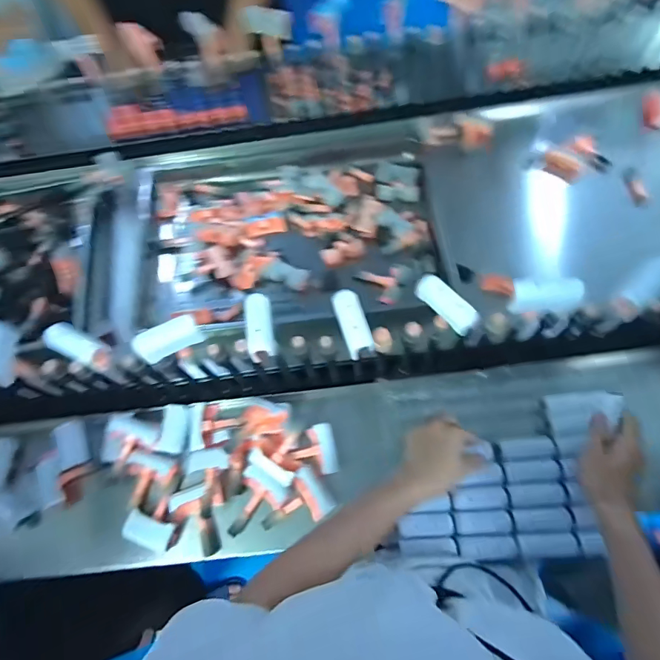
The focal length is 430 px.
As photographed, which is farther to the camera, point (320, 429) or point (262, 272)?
point (262, 272)

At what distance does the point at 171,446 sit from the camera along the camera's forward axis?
2.303ft

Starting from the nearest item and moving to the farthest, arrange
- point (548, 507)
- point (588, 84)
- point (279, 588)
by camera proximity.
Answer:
point (279, 588) → point (548, 507) → point (588, 84)

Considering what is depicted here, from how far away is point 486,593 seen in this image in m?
0.518

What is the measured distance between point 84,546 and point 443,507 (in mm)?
725

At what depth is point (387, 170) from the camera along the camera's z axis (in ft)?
2.932

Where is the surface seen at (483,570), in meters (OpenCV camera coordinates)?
(0.204, 0.320, 0.568)

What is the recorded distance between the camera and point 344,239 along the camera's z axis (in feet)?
2.768

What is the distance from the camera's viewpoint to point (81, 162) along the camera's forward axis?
3.435 feet

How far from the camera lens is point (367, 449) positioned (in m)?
0.697

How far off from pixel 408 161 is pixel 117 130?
66.4cm

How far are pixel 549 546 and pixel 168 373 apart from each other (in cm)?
59.6

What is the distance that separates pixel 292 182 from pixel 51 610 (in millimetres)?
900

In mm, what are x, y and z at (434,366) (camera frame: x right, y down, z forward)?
(174, 61, 714)

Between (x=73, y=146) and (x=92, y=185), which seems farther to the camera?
(x=73, y=146)

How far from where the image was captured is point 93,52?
0.784m

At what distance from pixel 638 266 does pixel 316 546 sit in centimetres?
115.9

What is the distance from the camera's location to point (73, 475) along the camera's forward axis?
0.703 m

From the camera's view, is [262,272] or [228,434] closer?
[228,434]

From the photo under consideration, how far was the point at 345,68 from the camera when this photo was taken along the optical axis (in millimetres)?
933

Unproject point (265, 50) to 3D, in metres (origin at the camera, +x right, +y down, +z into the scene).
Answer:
(-0.126, -0.549, 0.841)

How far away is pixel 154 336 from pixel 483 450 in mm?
489

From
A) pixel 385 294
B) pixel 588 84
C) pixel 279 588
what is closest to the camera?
pixel 279 588
